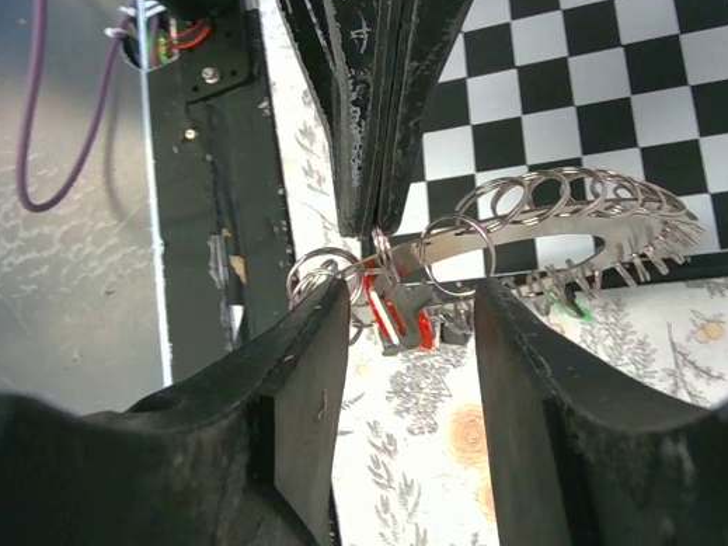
If the end effector travels 58 cm straight along where it's pointed, does it stop short of the chessboard at (645, 65)? (yes/no) no
Compute the lateral displacement of the chessboard at (645, 65) from the center of the fingertips. Round it. 15 cm to the right
